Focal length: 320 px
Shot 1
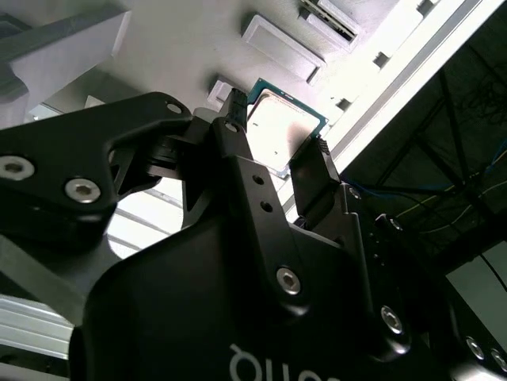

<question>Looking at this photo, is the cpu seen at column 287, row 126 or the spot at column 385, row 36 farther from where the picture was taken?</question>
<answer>The spot at column 385, row 36</answer>
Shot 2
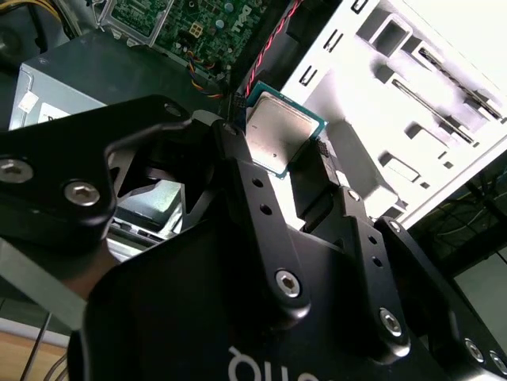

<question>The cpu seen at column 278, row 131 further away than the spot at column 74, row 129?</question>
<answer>Yep</answer>
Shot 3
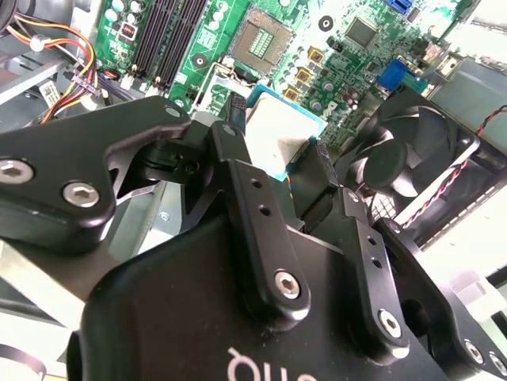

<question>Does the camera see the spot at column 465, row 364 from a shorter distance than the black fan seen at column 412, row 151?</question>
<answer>Yep</answer>
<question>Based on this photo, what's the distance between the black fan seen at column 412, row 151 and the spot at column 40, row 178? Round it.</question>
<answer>20cm</answer>
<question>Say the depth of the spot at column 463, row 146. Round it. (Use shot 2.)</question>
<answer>41cm</answer>
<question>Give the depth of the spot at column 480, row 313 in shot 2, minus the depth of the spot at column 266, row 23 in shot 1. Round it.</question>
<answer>109cm</answer>
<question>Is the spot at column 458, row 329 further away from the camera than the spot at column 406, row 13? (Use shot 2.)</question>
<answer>Nope</answer>
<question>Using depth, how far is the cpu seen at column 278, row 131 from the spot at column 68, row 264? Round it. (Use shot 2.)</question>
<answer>11cm</answer>
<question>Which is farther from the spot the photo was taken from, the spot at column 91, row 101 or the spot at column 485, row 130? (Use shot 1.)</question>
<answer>The spot at column 485, row 130</answer>
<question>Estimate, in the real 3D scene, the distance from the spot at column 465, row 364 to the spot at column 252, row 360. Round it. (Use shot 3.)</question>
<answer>7cm</answer>
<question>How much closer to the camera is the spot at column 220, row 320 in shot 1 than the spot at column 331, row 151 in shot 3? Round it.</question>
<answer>25cm</answer>
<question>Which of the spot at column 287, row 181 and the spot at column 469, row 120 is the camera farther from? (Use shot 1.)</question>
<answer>The spot at column 469, row 120</answer>
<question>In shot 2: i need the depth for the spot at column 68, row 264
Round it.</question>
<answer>6cm</answer>
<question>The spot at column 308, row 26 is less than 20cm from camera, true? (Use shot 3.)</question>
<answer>Nope</answer>
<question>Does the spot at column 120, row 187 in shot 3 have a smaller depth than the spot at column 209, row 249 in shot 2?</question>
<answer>Nope</answer>
